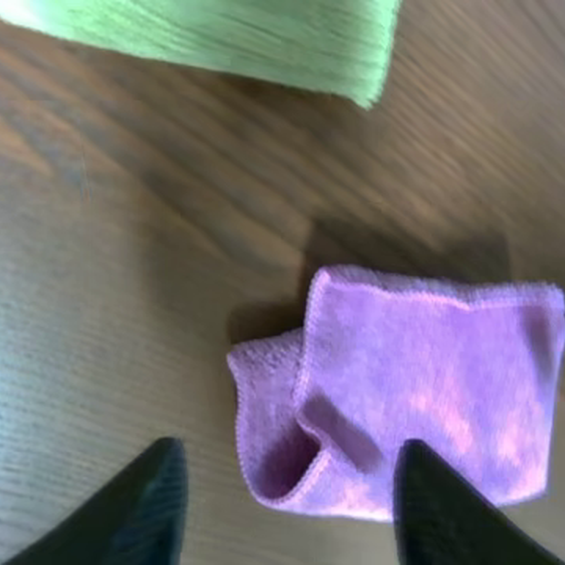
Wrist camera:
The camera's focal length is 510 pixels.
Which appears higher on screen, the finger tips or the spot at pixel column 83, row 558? the finger tips
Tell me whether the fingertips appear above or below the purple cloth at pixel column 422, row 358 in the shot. below
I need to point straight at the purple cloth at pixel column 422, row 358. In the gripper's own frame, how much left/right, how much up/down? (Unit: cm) 6.3 cm right and 6.1 cm down
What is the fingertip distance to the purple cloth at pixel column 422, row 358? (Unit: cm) 15.1 cm
